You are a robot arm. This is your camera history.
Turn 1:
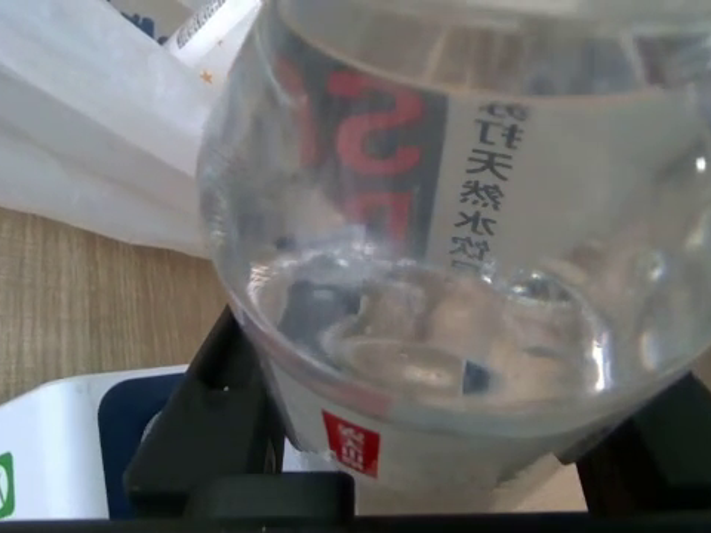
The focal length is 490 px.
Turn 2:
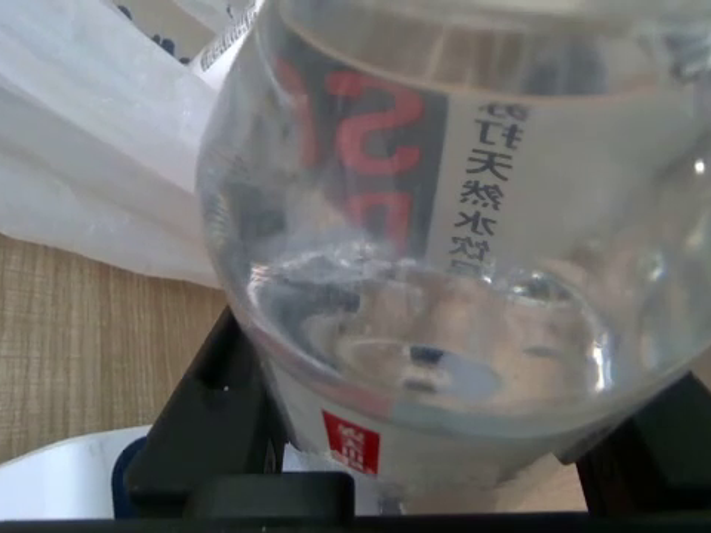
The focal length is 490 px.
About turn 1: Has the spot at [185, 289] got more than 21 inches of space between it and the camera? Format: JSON {"estimate": false}
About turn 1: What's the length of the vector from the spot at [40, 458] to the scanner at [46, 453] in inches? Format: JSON {"estimate_in": 0.1}
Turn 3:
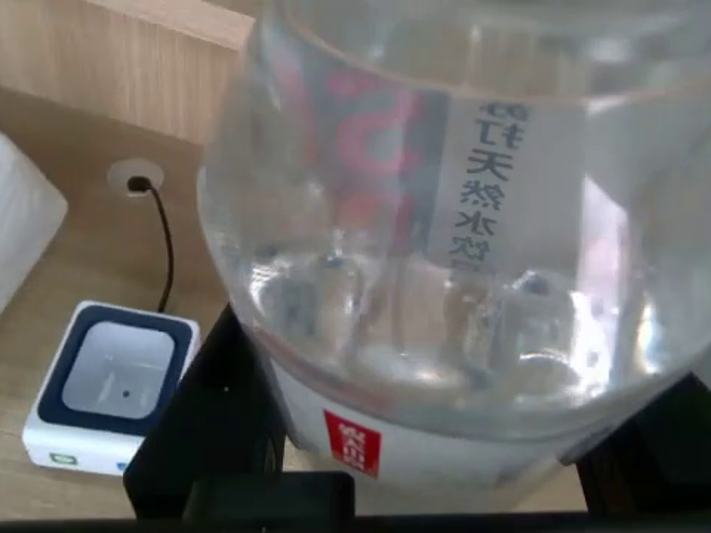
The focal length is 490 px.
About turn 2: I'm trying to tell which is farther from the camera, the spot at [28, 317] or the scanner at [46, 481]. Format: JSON {"estimate": "spot at [28, 317]"}
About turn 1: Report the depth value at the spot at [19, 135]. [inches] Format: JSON {"estimate_in": 7.5}
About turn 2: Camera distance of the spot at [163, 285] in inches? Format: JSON {"estimate_in": 9.4}
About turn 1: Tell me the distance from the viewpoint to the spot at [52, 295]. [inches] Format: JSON {"estimate_in": 8.0}
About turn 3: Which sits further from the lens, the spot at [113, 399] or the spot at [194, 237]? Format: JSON {"estimate": "spot at [194, 237]"}
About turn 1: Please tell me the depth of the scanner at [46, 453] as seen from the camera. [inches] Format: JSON {"estimate_in": 5.5}
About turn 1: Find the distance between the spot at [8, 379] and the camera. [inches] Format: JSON {"estimate_in": 7.1}
